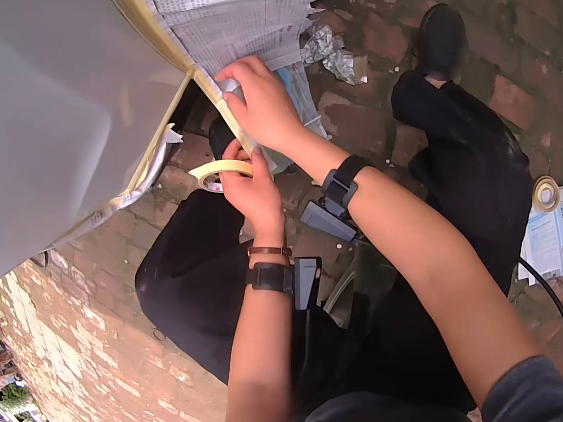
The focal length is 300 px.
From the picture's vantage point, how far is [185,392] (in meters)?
1.377

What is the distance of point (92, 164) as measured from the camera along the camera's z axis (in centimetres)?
28.6

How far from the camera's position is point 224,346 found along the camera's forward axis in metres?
0.382

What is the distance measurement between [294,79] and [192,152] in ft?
1.715

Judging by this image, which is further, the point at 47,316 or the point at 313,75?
the point at 47,316

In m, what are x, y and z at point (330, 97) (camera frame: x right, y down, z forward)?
(0.129, -0.296, 0.737)

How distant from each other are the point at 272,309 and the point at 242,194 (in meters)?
0.157

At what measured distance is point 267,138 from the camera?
1.164 ft

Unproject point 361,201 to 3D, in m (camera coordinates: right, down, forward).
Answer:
(0.084, -0.010, 0.306)

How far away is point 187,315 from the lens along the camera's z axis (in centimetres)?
37.1

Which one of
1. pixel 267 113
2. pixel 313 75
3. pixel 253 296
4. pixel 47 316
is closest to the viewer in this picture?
pixel 267 113

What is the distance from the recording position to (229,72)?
0.358 meters

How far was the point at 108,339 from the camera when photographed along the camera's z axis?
56.56 inches

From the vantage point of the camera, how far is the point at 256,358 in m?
0.335

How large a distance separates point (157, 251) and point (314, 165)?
0.287 m

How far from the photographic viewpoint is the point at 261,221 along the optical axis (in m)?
0.404

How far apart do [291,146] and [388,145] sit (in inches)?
19.12

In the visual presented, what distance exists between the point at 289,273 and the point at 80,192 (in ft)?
0.943

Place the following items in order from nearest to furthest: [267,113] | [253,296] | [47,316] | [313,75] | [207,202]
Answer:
[267,113], [253,296], [207,202], [313,75], [47,316]

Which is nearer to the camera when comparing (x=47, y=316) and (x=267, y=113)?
(x=267, y=113)

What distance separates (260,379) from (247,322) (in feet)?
0.256

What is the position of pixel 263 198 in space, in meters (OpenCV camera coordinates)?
(-0.024, -0.017, 0.402)
